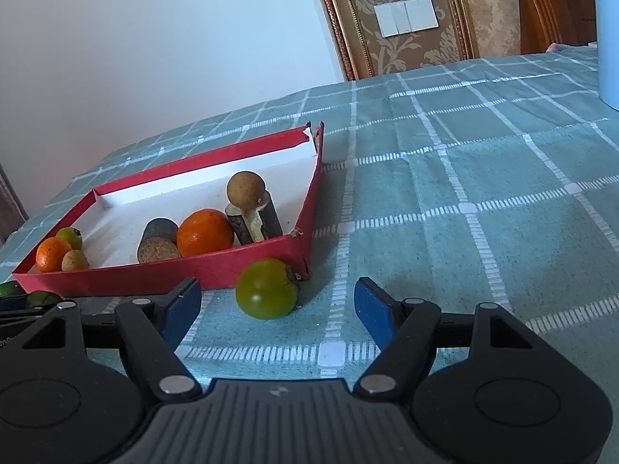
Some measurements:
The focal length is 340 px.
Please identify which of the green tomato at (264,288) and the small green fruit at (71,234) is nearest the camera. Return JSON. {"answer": "green tomato"}
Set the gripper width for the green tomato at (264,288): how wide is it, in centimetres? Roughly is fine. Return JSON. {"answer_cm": 3}
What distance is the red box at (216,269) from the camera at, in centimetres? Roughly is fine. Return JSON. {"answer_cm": 21}
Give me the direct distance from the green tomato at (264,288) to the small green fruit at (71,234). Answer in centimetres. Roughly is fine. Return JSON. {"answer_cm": 27}
